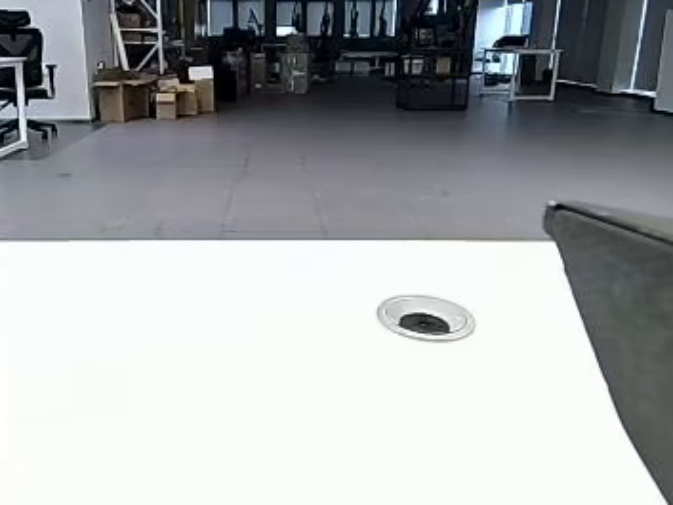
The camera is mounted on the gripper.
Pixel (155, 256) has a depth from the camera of 49 centimeters.
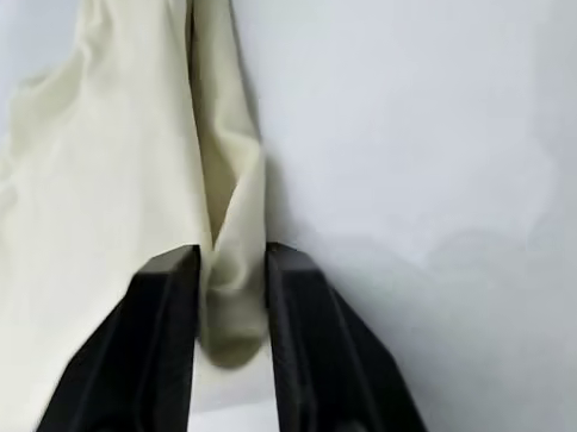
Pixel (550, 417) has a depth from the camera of 6 centimeters.
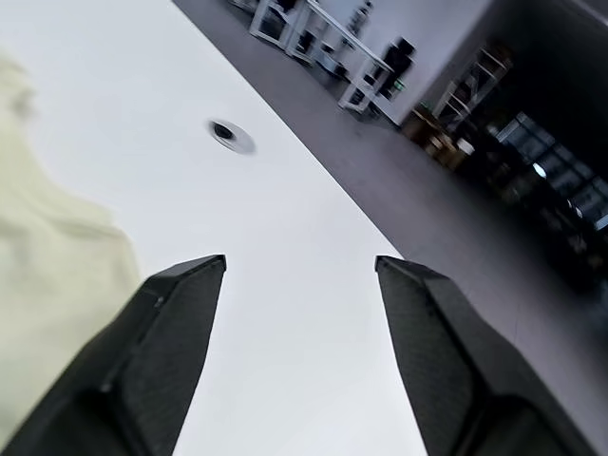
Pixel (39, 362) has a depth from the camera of 13 centimeters.
